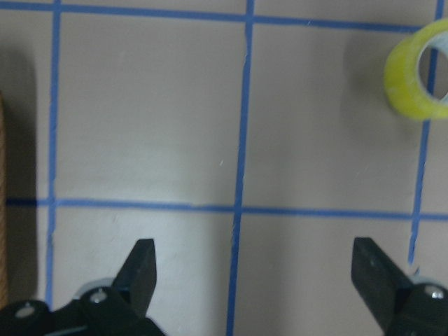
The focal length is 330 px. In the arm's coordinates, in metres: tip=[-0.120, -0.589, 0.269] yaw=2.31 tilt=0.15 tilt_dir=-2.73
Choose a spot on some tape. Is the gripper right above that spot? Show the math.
Tape: pixel (409, 97)
Spot straight below the gripper: (233, 182)
Offset right in the picture: about 0.204 m
Offset up in the picture: about 0.102 m
Picture right, in the arm's axes = (cos(yaw), sin(yaw)) = (cos(2.31), sin(2.31)) = (-0.674, 0.739)
Picture up, in the arm's axes = (-sin(yaw), cos(yaw)) = (-0.739, -0.674)
Move = offset right * picture right + offset up * picture up = 0.204 * (-0.674, 0.739) + 0.102 * (-0.739, -0.674) = (-0.213, 0.082) m
Target = tip + move = (-0.120, -0.589) + (-0.213, 0.082) = (-0.333, -0.507) m
Distance to move = sqrt((-0.213)^2 + 0.082^2) = 0.228 m
Lined up (within 0.02 m)? 0.228 >= 0.02, so no
